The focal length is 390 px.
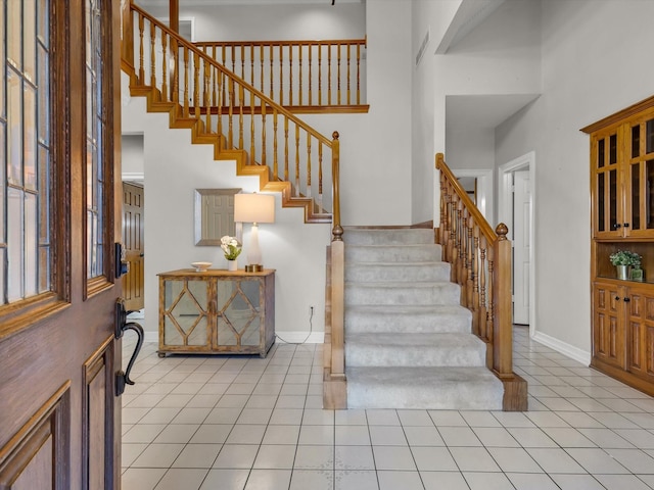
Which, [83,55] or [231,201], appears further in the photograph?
[231,201]

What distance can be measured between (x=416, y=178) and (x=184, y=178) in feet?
9.49

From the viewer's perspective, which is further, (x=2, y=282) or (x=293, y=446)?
(x=293, y=446)

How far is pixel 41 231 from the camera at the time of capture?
0.73m

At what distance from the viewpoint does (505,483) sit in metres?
1.85

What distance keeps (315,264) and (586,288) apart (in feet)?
8.79

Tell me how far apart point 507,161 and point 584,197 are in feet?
5.41

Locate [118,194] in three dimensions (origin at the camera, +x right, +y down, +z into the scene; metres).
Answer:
(-0.64, -0.15, 1.17)

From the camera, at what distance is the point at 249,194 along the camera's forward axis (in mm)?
4102

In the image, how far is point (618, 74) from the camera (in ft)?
10.5

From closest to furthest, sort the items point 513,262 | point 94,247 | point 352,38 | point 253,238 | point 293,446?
1. point 94,247
2. point 293,446
3. point 253,238
4. point 513,262
5. point 352,38

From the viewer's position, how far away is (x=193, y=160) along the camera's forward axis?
440 centimetres

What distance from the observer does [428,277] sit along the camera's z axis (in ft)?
12.2

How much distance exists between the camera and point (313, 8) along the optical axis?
20.8 feet

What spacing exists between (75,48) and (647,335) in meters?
3.77

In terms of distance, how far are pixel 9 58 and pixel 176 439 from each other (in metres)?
2.19

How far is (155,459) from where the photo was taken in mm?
2047

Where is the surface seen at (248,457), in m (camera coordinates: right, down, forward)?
(-0.42, 1.13, 2.05)

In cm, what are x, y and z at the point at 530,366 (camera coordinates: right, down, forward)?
(186, 111, 352)

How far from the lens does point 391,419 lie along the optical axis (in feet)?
8.23

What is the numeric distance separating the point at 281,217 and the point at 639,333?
3.38 metres

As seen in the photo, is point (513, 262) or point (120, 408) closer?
point (120, 408)

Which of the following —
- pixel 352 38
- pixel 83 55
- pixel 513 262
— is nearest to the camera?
pixel 83 55
